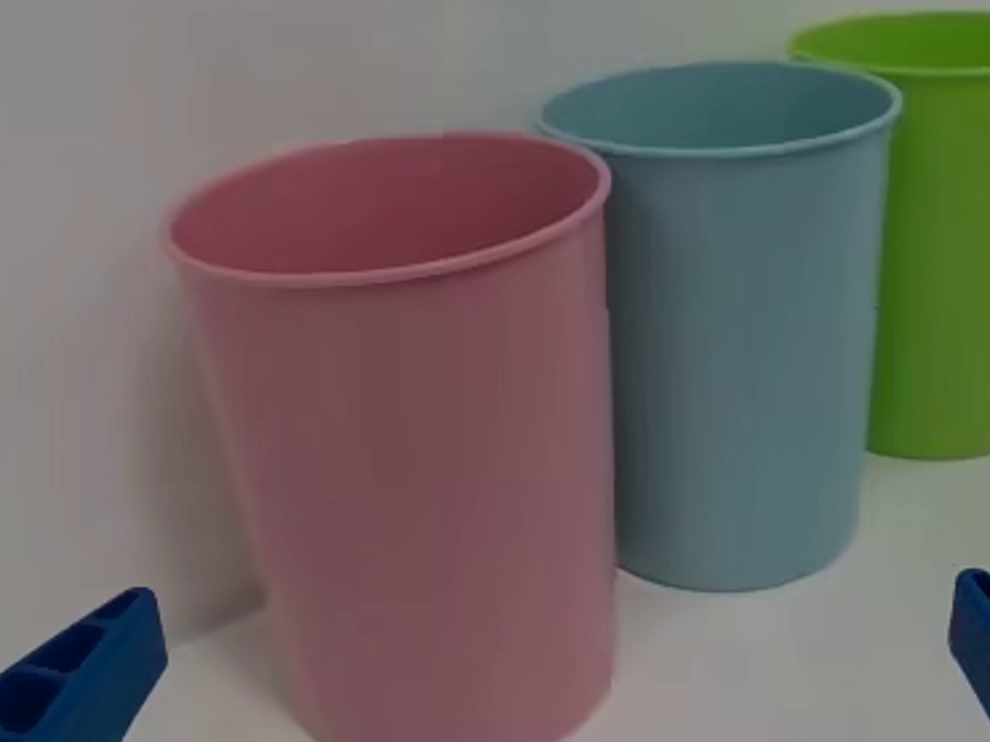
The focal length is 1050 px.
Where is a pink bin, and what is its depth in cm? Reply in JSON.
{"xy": [412, 401], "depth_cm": 34.2}
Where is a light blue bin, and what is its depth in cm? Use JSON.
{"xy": [743, 241], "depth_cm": 42.6}
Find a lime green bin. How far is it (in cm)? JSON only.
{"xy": [985, 158], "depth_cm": 51.6}
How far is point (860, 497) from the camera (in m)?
0.542
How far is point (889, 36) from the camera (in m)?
0.638
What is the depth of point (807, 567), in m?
0.512
